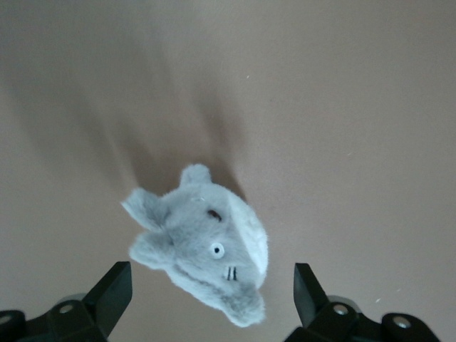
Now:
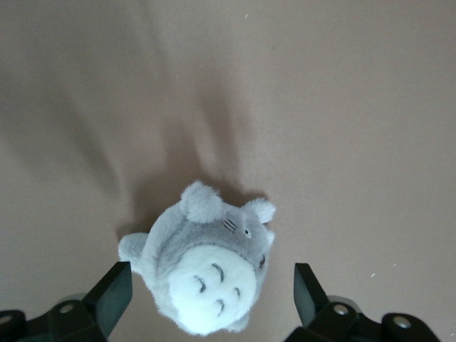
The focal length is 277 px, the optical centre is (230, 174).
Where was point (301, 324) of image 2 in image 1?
on the gripper
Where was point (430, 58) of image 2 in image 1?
[407, 103]
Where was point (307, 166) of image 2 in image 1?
[306, 196]
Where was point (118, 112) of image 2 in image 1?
[146, 153]
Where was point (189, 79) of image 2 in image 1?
[203, 126]
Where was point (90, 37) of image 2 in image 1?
[127, 96]
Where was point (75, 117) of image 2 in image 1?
[112, 158]
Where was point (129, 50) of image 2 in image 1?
[156, 105]
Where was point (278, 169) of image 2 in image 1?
[280, 199]
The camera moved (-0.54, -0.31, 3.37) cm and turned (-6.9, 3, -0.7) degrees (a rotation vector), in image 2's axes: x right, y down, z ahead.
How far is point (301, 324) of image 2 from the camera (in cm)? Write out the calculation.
Match in image 1: it moves with the camera, so can't triangulate
Estimated depth: about 29.1 cm
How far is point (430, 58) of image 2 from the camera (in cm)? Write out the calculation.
Match in image 1: (407, 103)
Lens distortion: small
Corrected for the turn = (407, 103) rotated by (6.9, -3, 0.7) degrees = (394, 71)
Disparity in x = 394 - 430 = -36 px
Pixels from centre = 394 - 230 = 164 px
Depth = (focal length * move right - pixels from centre * move ahead) / disparity = (277 * (-0.54) - 164 * 3.37) / (-36) = (-149.58 - 552.68) / (-36) = -702.26 / (-36) = 19.5 cm
